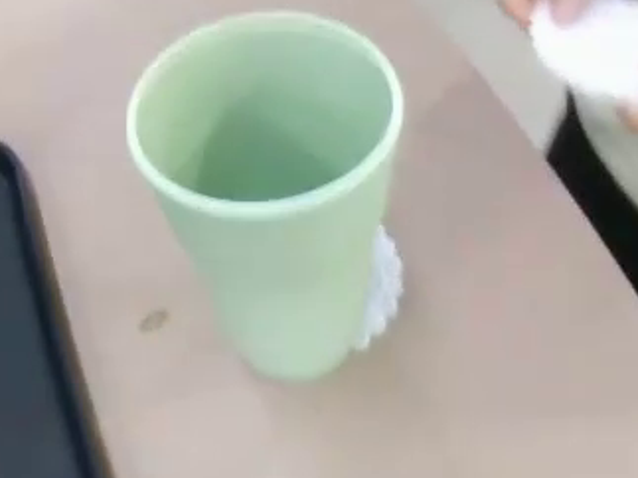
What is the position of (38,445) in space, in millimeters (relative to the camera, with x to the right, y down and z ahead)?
(-136, 97, 318)

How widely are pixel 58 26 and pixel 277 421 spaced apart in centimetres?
34.8

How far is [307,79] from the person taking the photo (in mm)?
259

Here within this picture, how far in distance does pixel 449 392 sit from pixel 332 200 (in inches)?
6.46

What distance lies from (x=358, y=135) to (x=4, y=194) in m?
0.245

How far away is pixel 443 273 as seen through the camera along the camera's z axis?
1.202 ft

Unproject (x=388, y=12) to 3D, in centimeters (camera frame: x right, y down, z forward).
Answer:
(4.8, -15.8, 48.4)

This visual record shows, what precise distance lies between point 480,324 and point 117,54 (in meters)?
0.305

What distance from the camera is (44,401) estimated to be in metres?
0.330

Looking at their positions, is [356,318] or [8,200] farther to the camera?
[8,200]

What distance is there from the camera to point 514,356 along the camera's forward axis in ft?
1.115

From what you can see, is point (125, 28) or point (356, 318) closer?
point (356, 318)

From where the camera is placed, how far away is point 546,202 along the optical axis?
390 mm

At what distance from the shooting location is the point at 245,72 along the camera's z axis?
257 millimetres

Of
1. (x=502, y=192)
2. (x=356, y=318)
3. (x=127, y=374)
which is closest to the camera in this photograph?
(x=356, y=318)

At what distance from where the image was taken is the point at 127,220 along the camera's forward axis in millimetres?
394

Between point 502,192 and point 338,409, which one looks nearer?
point 338,409

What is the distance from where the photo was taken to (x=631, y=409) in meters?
0.321

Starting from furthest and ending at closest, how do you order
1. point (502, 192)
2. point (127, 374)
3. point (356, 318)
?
1. point (502, 192)
2. point (127, 374)
3. point (356, 318)

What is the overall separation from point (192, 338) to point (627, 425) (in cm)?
21.9

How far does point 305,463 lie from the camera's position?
0.315 m

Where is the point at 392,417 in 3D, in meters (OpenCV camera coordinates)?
(0.034, 0.082, 0.325)

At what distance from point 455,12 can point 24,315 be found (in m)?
1.674
